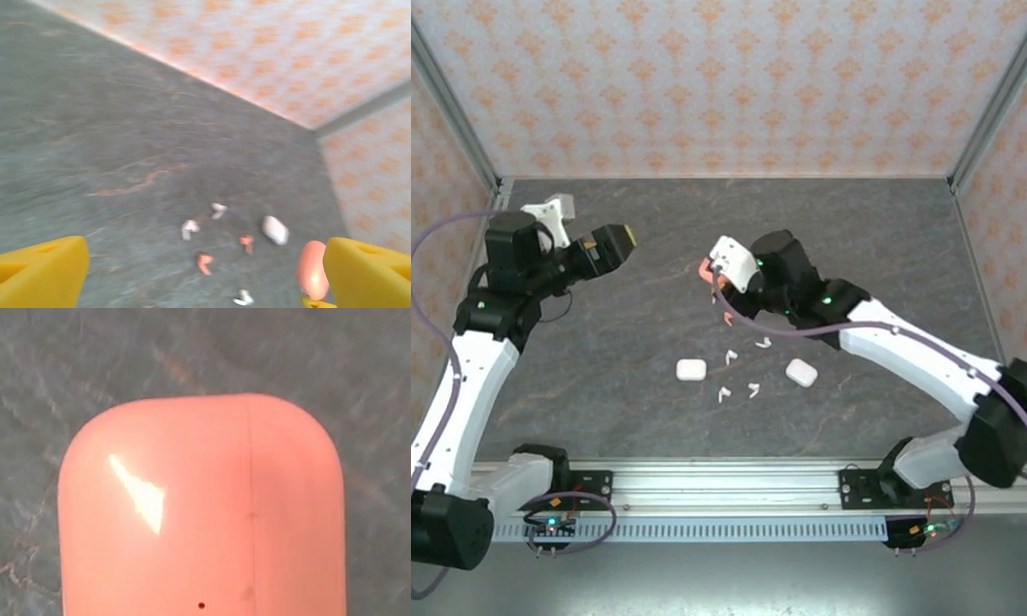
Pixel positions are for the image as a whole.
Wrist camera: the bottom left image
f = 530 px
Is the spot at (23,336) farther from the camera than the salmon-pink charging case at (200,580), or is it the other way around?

spot at (23,336)

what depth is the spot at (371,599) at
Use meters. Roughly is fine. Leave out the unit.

0.32

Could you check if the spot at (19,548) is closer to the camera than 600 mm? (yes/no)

Yes

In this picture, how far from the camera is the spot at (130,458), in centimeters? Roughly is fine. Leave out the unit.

8

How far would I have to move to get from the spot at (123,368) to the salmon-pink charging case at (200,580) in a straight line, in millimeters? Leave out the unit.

285

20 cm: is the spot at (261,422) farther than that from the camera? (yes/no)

No

